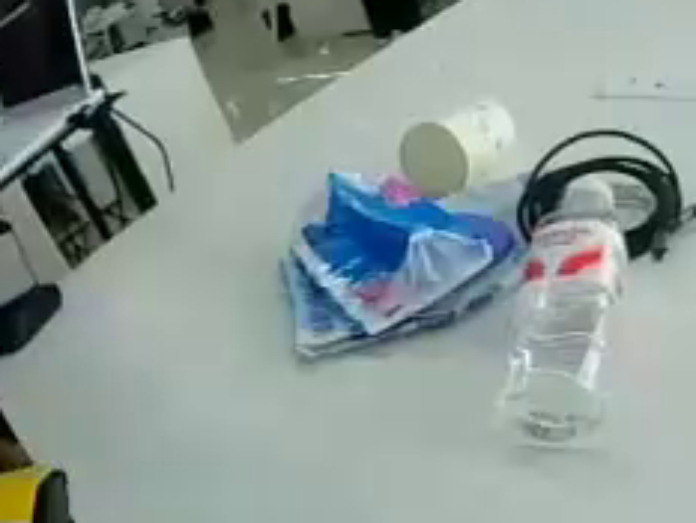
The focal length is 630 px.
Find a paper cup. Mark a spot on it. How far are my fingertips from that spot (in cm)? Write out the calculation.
Where the fingertips would meet: pixel (483, 467), depth ≈ 12.8 cm
Paper cup: pixel (452, 153), depth ≈ 48.3 cm
Forward = object depth - fingertip depth = 48.3 - 12.8 = 35.5 cm
Right of the fingertips ≈ 0.5 cm
Down from the fingertips ≈ -9.8 cm
Distance = √(forward² + right² + down²) = √(35.5² + 0.5² + (-9.8)²) = 36.8 cm
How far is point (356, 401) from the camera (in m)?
0.347
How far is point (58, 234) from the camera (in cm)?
186.1
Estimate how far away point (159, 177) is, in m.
2.094
